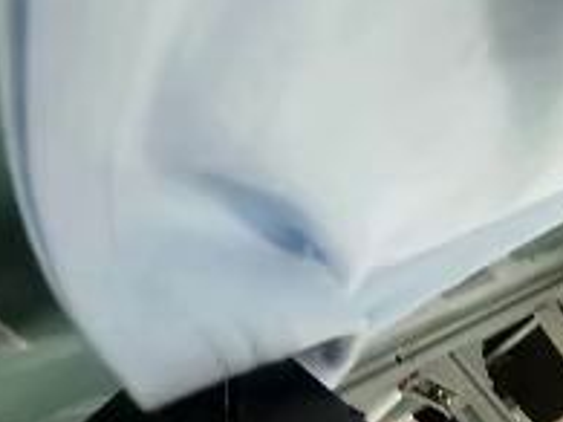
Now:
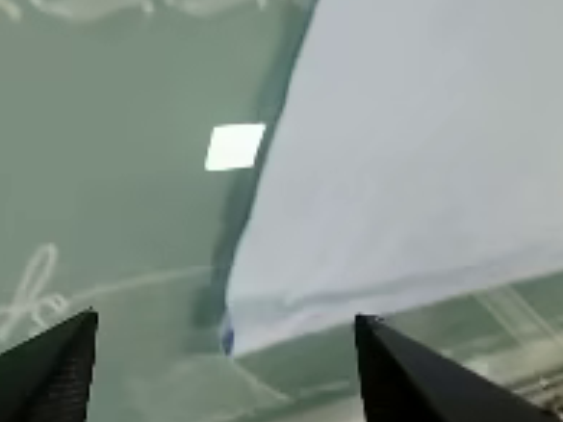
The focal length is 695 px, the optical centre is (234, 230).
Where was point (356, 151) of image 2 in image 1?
out of view
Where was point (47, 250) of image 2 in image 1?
out of view
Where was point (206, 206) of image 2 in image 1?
out of view
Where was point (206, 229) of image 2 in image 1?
out of view
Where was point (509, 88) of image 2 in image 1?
out of view
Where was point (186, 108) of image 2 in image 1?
out of view
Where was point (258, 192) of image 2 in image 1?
out of view
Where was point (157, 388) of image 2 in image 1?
out of view
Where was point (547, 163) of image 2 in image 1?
out of view
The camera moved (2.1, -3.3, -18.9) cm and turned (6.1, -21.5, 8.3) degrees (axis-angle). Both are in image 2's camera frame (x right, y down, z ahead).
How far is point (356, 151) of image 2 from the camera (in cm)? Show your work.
In image 1: out of view, so can't triangulate
Depth ≈ 26.4 cm
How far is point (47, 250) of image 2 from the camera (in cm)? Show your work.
In image 1: out of view, so can't triangulate
Depth ≈ 23.3 cm
